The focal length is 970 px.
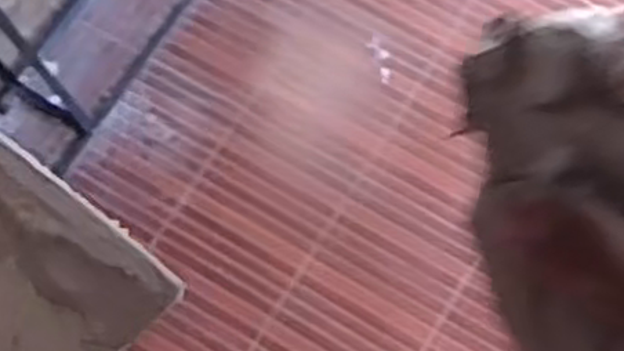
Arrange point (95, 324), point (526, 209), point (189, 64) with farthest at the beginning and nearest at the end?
point (189, 64), point (95, 324), point (526, 209)

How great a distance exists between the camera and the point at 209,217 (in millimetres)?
2717

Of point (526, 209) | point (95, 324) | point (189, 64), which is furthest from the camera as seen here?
point (189, 64)

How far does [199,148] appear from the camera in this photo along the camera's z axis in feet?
8.97

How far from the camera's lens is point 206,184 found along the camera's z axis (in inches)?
107.19

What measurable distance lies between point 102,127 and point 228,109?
1.240 feet

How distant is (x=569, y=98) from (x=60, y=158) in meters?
2.70

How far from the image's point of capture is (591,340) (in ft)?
0.75

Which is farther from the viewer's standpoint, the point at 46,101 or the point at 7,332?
the point at 46,101

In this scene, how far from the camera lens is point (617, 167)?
0.752ft

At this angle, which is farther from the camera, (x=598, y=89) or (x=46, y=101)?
(x=46, y=101)

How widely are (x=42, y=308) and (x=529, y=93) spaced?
237 millimetres

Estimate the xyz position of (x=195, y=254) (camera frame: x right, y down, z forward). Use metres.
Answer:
(-0.326, 0.225, 2.736)

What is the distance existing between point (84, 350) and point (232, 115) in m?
2.34

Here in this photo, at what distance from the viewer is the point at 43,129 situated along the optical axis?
2870 millimetres

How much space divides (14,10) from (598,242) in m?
2.75

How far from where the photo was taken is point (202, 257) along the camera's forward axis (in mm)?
2729

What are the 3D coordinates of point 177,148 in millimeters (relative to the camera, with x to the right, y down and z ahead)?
(-374, -73, 2745)

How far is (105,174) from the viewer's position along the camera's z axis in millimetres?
2774

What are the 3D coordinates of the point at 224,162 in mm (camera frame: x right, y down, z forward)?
(-241, -34, 2714)

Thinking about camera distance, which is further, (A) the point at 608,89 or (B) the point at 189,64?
(B) the point at 189,64

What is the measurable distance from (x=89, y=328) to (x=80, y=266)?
25 millimetres

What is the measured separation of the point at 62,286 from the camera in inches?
15.19
